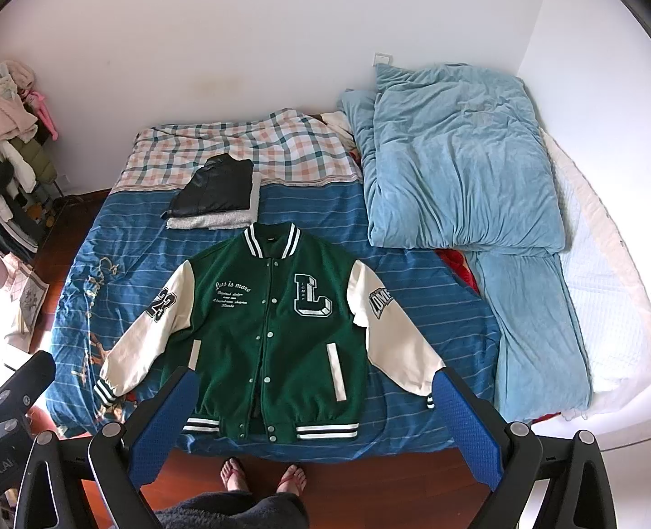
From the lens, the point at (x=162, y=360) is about 27.5 inches away.
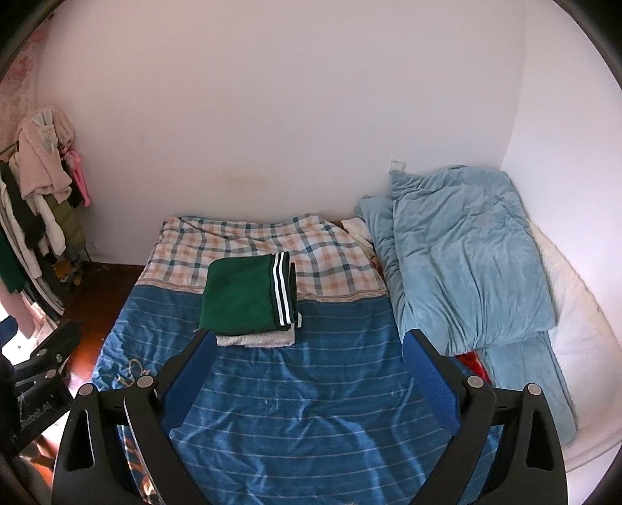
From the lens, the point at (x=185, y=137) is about 43.2 inches away.
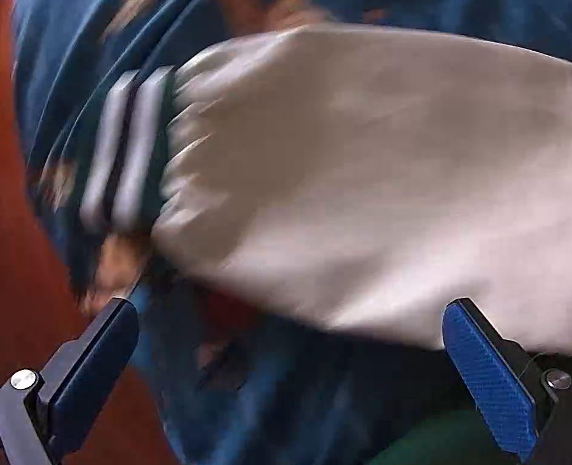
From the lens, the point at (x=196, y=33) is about 7.7 inches away.
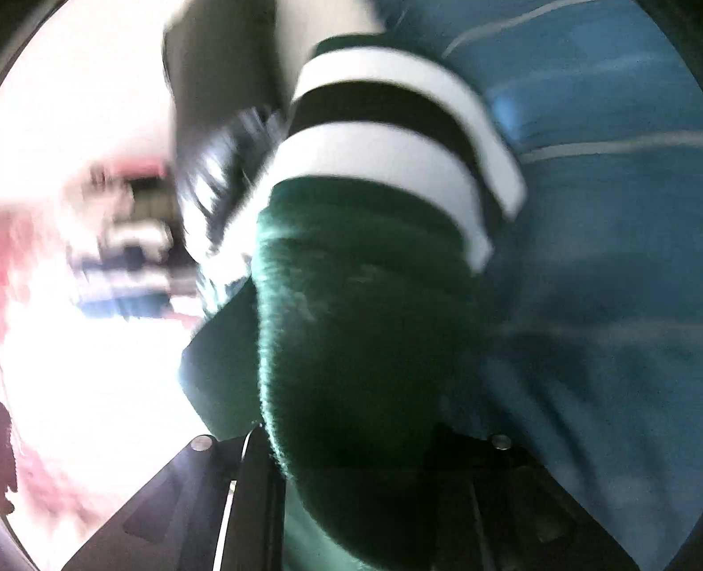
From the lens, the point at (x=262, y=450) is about 2.9 inches away.
